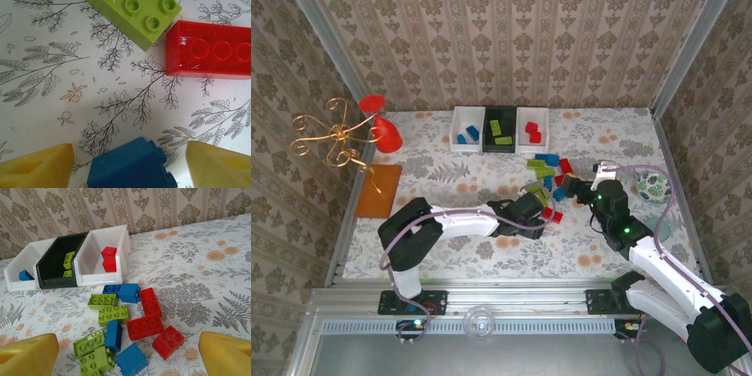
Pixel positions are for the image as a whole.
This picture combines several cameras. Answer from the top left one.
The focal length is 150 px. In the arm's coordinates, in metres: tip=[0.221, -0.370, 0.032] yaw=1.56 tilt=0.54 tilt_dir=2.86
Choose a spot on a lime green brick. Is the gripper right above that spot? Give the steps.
Lime green brick: pixel (135, 20)
Going straight down, the gripper lands at: (129, 149)
Offset right in the picture: about 0.004 m
Offset up in the picture: about 0.079 m
Picture right, in the arm's axes = (cos(yaw), sin(yaw)) = (cos(1.56), sin(1.56)) = (0.011, 1.000)
Picture up, in the arm's axes = (-sin(yaw), cos(yaw)) = (-1.000, 0.011)
Move = offset right * picture right + offset up * picture up = 0.004 * (0.011, 1.000) + 0.079 * (-1.000, 0.011) = (-0.079, 0.005) m
Goal = tip + move = (0.221, -0.370) + (-0.079, 0.005) = (0.142, -0.365) m
Distance to move = sqrt((-0.079)^2 + 0.005^2) = 0.079 m
Lined up (within 0.02 m)? 0.079 >= 0.02, so no
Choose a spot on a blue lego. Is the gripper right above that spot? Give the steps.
Blue lego: pixel (125, 169)
Going straight down, the gripper lands at: (129, 149)
Offset right in the picture: about -0.005 m
Offset up in the picture: about -0.004 m
Picture right, in the arm's axes = (cos(yaw), sin(yaw)) = (cos(1.56), sin(1.56)) = (0.011, 1.000)
Picture up, in the arm's axes = (-sin(yaw), cos(yaw)) = (-1.000, 0.011)
Move = offset right * picture right + offset up * picture up = -0.005 * (0.011, 1.000) + (-0.004) * (-1.000, 0.011) = (0.004, -0.005) m
Goal = tip + move = (0.221, -0.370) + (0.004, -0.005) = (0.225, -0.375) m
Distance to move = sqrt(0.004^2 + (-0.005)^2) = 0.006 m
Lined up (within 0.02 m)? 0.006 < 0.02, so yes
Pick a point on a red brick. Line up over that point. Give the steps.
Red brick: pixel (210, 48)
Going straight down, the gripper lands at: (129, 149)
Offset right in the picture: about 0.053 m
Offset up in the picture: about 0.063 m
Picture right, in the arm's axes = (cos(yaw), sin(yaw)) = (cos(1.56), sin(1.56)) = (0.011, 1.000)
Picture up, in the arm's axes = (-sin(yaw), cos(yaw)) = (-1.000, 0.011)
Move = offset right * picture right + offset up * picture up = 0.053 * (0.011, 1.000) + 0.063 * (-1.000, 0.011) = (-0.062, 0.054) m
Goal = tip + move = (0.221, -0.370) + (-0.062, 0.054) = (0.159, -0.316) m
Distance to move = sqrt((-0.062)^2 + 0.054^2) = 0.082 m
Lined up before moving (within 0.02 m)? 0.082 >= 0.02, so no
